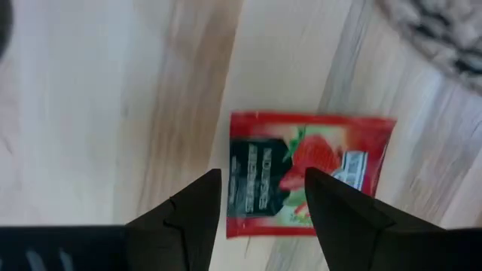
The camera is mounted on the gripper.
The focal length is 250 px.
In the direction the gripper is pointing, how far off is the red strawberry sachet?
0.8 cm
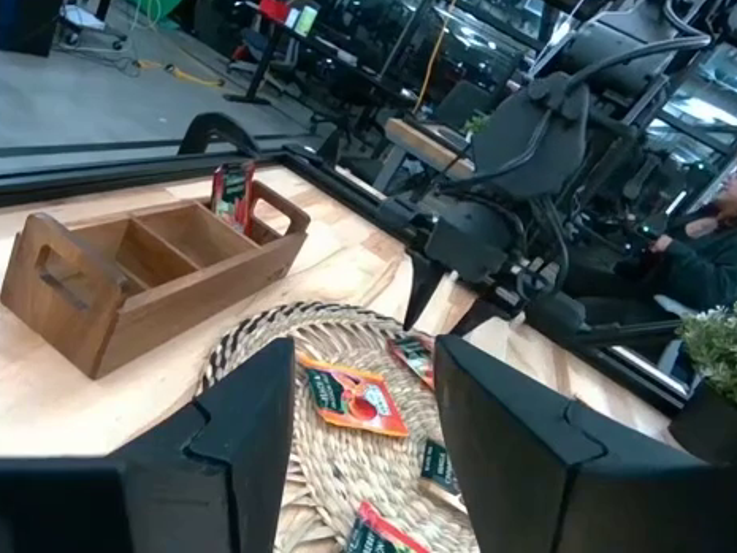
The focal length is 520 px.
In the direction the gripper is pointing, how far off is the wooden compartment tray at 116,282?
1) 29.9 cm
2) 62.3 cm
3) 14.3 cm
3)
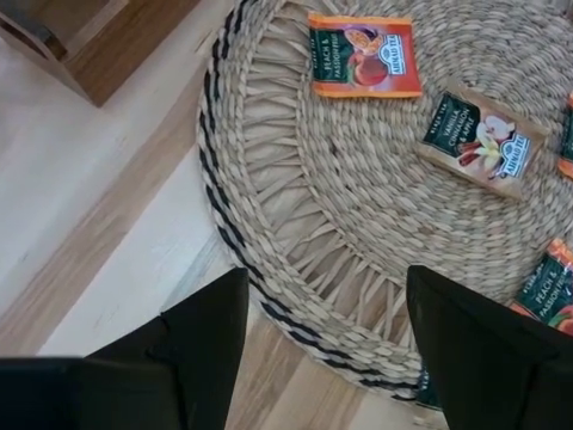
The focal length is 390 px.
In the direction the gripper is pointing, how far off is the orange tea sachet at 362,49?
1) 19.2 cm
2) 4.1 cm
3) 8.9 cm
1)
